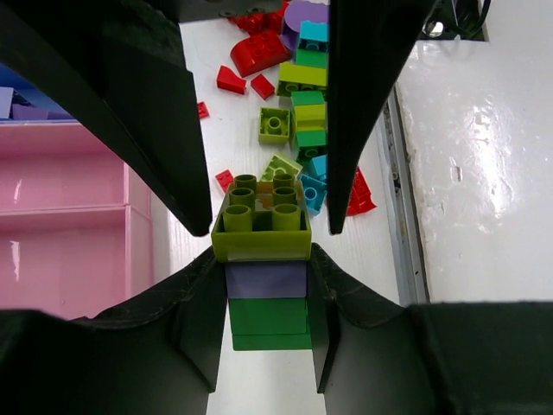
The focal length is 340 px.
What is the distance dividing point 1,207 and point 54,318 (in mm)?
377

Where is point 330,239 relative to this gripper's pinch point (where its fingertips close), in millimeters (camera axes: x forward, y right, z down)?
(210, 60, 12)

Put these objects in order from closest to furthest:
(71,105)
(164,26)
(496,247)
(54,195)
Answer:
1. (71,105)
2. (164,26)
3. (54,195)
4. (496,247)

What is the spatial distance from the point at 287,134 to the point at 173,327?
0.303m

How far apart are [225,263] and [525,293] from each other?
386 mm

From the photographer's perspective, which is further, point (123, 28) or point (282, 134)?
point (282, 134)

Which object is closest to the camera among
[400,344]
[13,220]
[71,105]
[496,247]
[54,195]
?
[400,344]

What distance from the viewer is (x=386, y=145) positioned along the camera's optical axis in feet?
1.291

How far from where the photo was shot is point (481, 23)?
42.3 cm

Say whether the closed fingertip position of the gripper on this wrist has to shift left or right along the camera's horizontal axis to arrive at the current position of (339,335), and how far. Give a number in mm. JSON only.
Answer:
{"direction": "right", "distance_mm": 18}

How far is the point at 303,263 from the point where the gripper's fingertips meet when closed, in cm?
2.8

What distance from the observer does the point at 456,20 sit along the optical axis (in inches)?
16.59

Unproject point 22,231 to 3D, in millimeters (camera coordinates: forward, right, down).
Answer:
(322, -248, 18)

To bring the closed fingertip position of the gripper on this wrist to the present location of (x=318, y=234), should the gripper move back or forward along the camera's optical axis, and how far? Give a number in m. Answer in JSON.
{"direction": "forward", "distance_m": 0.209}

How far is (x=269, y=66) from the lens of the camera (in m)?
0.384

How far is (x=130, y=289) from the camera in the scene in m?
0.258

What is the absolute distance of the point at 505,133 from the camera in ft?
1.321

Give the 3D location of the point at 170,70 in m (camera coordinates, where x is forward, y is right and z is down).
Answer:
(0.106, -0.034, -0.045)

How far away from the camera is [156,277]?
0.333 meters

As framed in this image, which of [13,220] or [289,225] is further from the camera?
[13,220]

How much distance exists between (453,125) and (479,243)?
0.140 m

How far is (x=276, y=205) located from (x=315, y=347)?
0.047m

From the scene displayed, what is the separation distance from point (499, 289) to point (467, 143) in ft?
0.555

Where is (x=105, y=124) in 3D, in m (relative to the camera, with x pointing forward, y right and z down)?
(0.084, -0.044, -0.022)

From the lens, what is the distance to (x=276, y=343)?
0.145 m

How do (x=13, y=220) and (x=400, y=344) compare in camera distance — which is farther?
(x=13, y=220)

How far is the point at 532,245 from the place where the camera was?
14.96 inches
